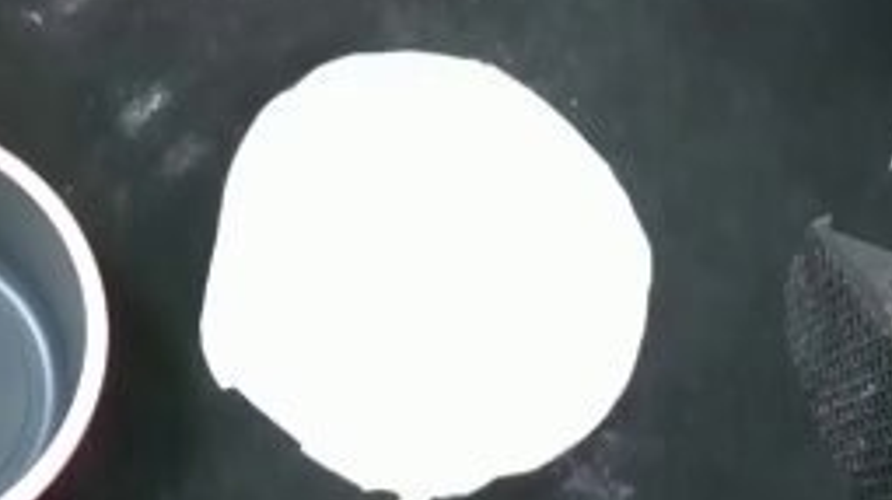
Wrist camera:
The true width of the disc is 0.104m.
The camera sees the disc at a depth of 0.258m.
